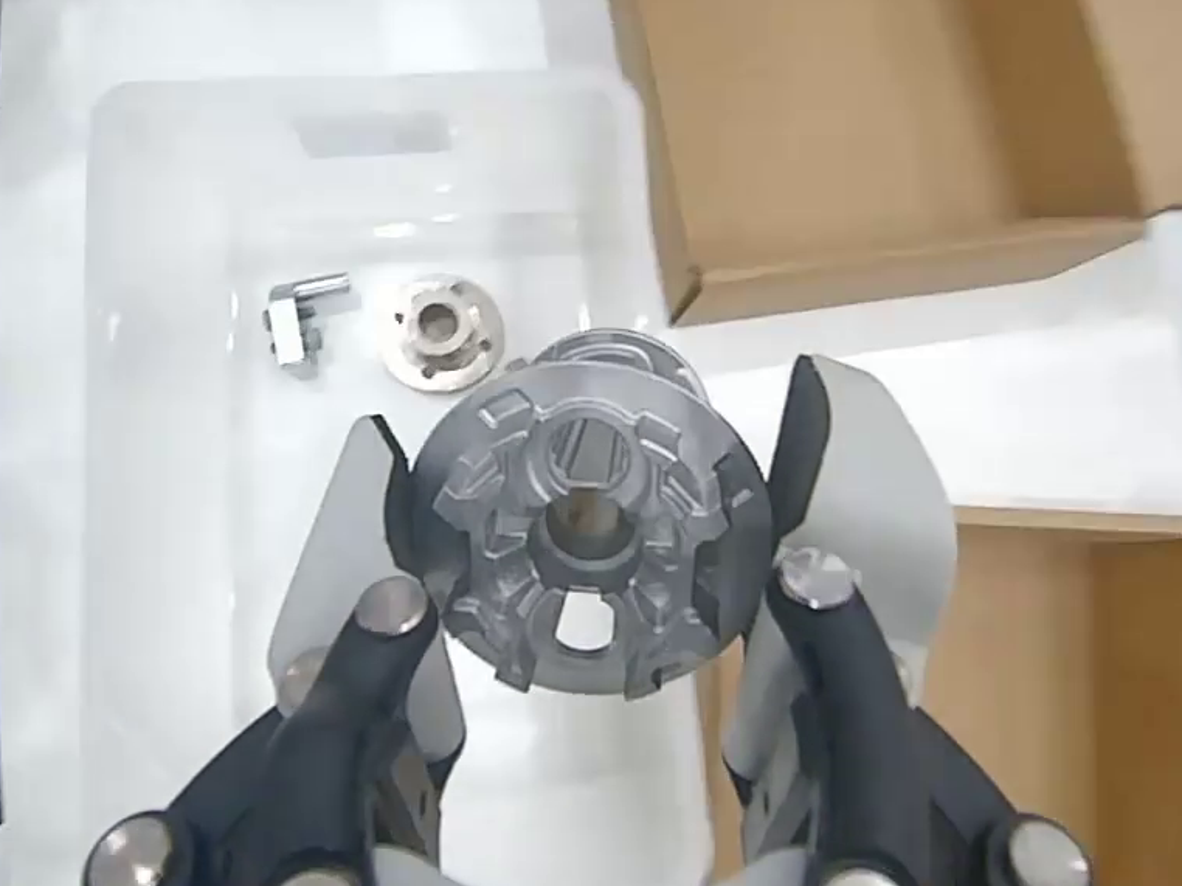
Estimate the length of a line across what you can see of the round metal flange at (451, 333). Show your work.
Physical size ≈ 5.8 cm
Edge pixels: (379, 333), (503, 333)
Apparent size = 503 − 379 = 124 px
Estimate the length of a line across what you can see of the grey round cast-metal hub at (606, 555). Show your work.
Physical size ≈ 5.5 cm
Edge pixels: (501, 377), (678, 676)
Apparent size = √((678 − 501)² + (676 − 377)²) = 347 px
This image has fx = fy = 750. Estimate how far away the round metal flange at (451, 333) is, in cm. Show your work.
Distance from the camera = focal length × physical size ÷ apparent size = 750 × 5.8 ÷ 124 = 35.1 cm
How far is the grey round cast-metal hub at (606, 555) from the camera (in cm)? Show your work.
Distance from the camera = focal length × physical size ÷ apparent size = 750 × 5.5 ÷ 347 = 11.9 cm
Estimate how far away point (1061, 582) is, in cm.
35.6
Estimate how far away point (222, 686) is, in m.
0.320
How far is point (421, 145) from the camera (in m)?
0.315
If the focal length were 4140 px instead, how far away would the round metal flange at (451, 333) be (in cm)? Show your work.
Distance from the camera = focal length × physical size ÷ apparent size = 4140 × 5.8 ÷ 124 = 193.6 cm
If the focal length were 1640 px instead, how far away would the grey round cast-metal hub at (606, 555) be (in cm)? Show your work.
Distance from the camera = focal length × physical size ÷ apparent size = 1640 × 5.5 ÷ 347 = 26.0 cm
